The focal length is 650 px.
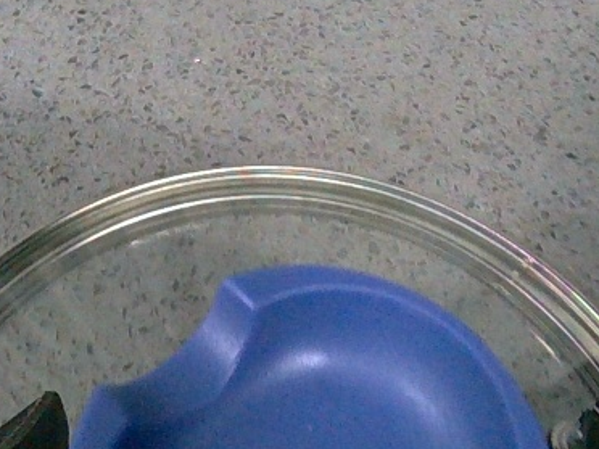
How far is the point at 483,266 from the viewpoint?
156mm

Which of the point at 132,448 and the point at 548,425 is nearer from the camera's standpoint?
the point at 132,448

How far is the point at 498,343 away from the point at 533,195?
0.049 m

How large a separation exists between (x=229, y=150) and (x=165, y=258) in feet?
0.130

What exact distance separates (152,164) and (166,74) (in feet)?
0.113

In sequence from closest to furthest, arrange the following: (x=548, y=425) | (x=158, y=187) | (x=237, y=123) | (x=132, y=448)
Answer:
(x=132, y=448), (x=548, y=425), (x=158, y=187), (x=237, y=123)

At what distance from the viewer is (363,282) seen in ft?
0.289

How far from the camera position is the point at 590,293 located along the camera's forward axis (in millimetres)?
159

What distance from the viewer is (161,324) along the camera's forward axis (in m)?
0.140

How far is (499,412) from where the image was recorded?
0.262 ft

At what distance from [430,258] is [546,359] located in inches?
1.38

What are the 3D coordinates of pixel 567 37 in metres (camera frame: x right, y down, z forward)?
(0.086, -0.060, 0.218)

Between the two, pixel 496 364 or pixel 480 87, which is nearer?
pixel 496 364

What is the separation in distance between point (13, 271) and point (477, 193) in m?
0.117

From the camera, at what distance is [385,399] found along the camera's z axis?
3.30 inches

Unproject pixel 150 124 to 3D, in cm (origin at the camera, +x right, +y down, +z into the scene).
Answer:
(-4.1, -2.7, 17.7)

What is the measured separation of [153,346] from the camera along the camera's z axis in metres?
0.136

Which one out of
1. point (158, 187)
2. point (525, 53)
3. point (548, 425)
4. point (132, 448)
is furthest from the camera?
point (525, 53)

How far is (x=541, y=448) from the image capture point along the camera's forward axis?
0.078 meters

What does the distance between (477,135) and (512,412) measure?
0.394ft

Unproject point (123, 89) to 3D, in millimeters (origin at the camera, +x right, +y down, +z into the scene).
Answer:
(-50, -38, 184)

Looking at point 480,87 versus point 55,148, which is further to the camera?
point 480,87

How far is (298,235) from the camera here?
0.159 metres
